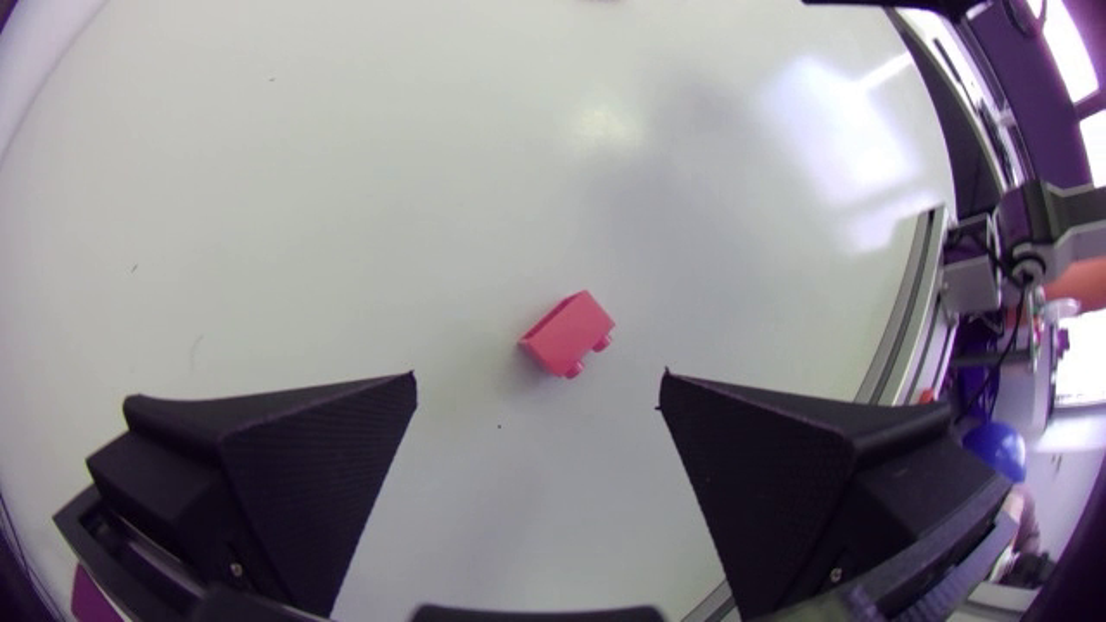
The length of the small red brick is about three centimetres.
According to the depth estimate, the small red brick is fifteen centimetres from the camera.
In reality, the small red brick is two centimetres wide.
